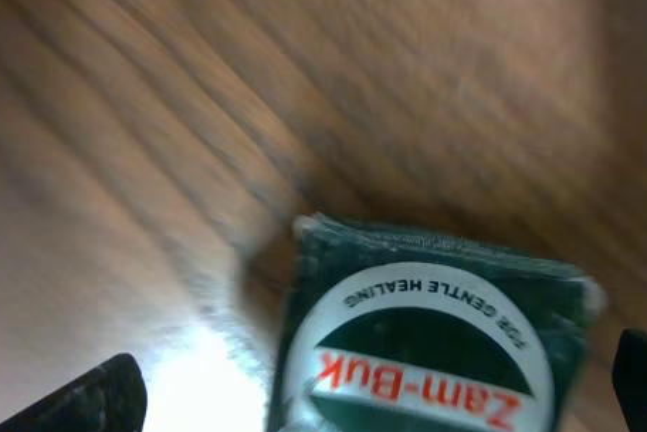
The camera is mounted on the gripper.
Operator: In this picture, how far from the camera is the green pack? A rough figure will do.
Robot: 10 cm.
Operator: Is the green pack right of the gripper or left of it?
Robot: Right.
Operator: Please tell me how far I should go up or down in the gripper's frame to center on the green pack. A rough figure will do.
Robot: Up by 1 cm.
